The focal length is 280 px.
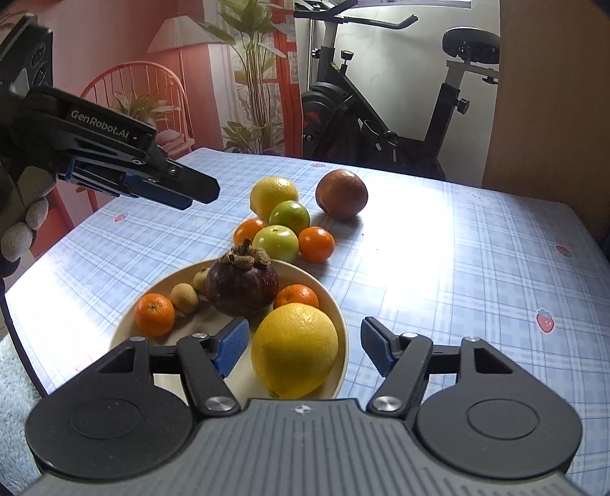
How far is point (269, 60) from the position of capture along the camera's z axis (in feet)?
3.249

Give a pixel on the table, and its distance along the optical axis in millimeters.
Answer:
(458, 267), 294 millimeters

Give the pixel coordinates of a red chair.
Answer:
(134, 87)

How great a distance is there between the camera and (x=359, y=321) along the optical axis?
0.249m

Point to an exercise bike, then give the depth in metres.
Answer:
[360,109], 1.101 metres

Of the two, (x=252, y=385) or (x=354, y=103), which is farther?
(x=354, y=103)

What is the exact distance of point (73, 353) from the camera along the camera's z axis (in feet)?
0.734

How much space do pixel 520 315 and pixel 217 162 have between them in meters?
0.624

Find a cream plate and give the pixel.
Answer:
(125, 335)

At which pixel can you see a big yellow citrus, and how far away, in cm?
(293, 354), 15.5 cm

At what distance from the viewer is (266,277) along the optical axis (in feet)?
0.742

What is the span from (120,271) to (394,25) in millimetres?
1386

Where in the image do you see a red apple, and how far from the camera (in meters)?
(341, 194), 0.361 meters

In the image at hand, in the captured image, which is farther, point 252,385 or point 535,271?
point 535,271

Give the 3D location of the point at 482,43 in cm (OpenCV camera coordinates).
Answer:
(51.9, -60.2, 52.8)

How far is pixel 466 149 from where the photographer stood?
104.7 cm

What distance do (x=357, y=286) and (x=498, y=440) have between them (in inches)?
9.79

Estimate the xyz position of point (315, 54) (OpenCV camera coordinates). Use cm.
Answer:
(6.3, -91.9, 109.9)

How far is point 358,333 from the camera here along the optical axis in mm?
239

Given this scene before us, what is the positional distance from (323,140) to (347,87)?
0.289m

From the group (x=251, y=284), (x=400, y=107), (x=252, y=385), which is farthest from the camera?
(x=400, y=107)

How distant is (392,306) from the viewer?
259 millimetres

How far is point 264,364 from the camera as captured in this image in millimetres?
160
